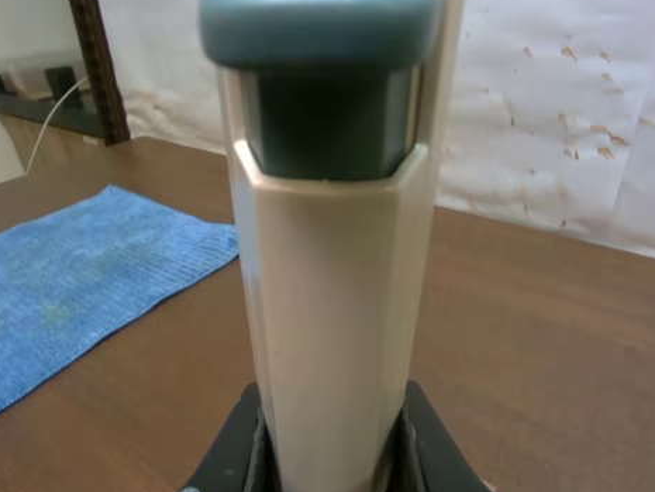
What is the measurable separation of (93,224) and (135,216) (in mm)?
51

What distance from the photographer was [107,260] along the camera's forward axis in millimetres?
498

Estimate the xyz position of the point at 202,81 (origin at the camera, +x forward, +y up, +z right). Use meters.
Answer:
(0.746, 0.267, -0.203)

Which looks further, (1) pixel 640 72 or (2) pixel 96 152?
(2) pixel 96 152

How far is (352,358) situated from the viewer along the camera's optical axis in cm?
6.2

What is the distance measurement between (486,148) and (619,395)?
0.930 feet

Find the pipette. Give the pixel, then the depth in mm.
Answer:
(334, 258), 55 mm

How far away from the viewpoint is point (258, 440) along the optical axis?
78mm

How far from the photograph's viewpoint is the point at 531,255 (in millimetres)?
458

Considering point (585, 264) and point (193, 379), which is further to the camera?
point (585, 264)

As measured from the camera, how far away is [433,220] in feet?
1.74

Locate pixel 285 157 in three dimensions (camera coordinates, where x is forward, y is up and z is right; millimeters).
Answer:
(51, 10, -5)

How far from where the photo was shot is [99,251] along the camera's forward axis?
0.51 m

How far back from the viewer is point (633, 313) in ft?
1.23

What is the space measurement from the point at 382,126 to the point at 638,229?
491 millimetres

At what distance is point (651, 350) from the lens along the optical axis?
34.0cm

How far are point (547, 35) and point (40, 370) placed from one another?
1.723 feet

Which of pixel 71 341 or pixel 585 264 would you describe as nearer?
pixel 71 341
